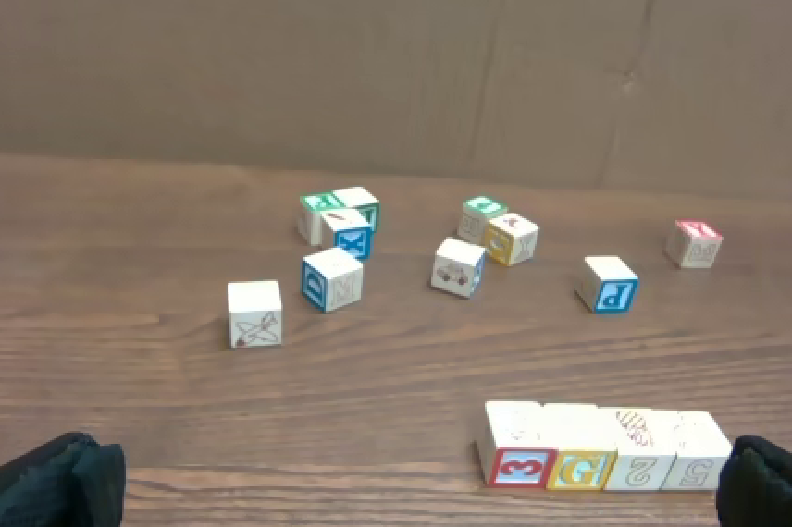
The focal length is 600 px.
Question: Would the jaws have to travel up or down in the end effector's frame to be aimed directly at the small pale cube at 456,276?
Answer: down

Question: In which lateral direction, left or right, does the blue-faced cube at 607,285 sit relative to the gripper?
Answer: right

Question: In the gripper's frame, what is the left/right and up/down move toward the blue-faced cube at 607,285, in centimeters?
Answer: right by 15.2cm, then down by 13.7cm

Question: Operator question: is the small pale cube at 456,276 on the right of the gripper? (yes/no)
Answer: yes

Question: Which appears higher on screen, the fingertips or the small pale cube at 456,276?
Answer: the small pale cube at 456,276

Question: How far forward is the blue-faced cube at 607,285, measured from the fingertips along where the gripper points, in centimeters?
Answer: 31.0cm

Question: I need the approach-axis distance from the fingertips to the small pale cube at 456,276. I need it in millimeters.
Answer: 318mm

